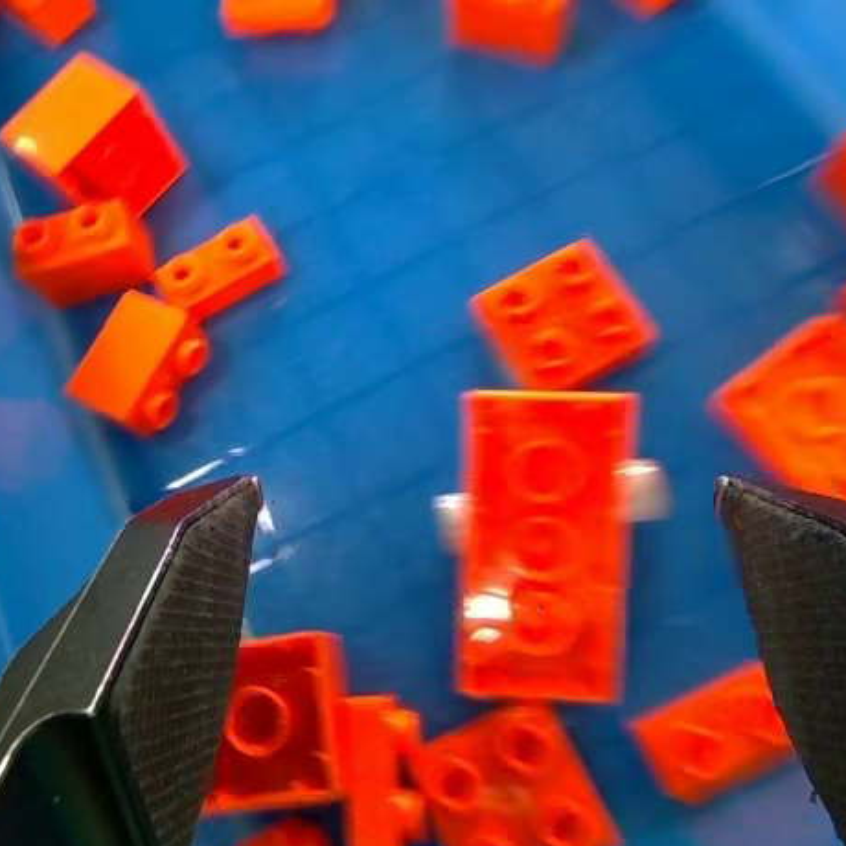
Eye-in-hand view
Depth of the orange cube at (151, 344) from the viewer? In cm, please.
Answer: It's about 17.8 cm away.
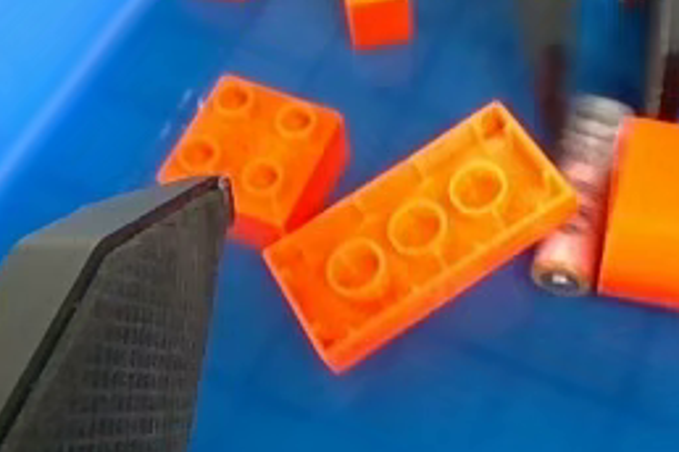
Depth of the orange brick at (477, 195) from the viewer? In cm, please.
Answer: It's about 22.0 cm away.
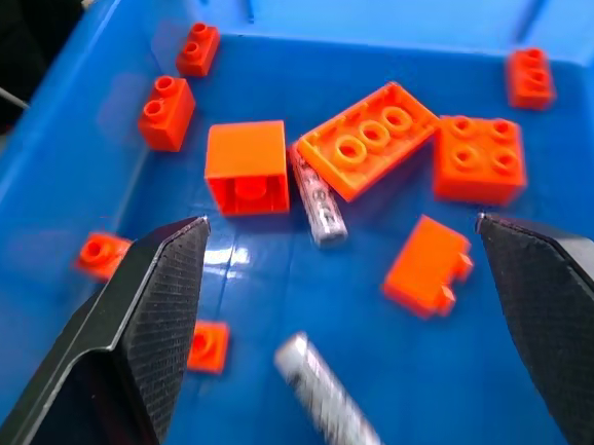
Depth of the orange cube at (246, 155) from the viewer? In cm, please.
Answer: It's about 16.8 cm away.
